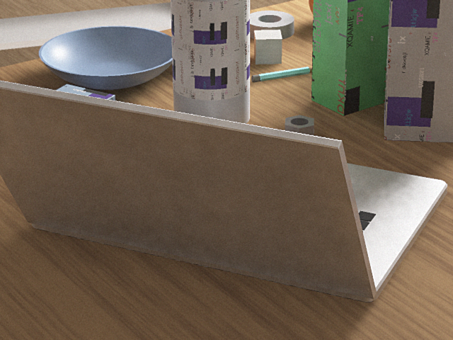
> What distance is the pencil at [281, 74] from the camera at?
1.637 metres
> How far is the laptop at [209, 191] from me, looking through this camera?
1.114 metres
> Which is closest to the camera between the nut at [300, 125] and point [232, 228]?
Point [232, 228]
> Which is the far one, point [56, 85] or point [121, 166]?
Point [56, 85]
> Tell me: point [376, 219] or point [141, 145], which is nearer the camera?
Point [141, 145]
